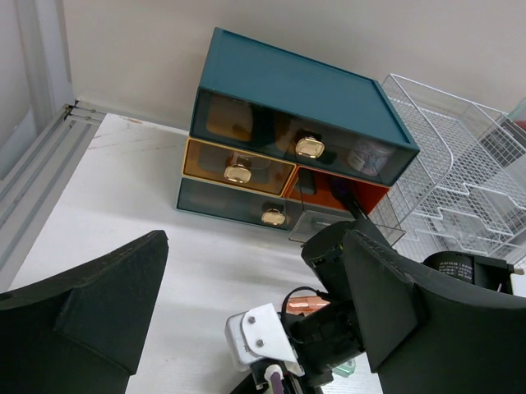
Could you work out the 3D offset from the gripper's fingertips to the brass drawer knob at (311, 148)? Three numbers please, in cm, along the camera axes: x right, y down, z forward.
[7.0, -9.2, 30.3]
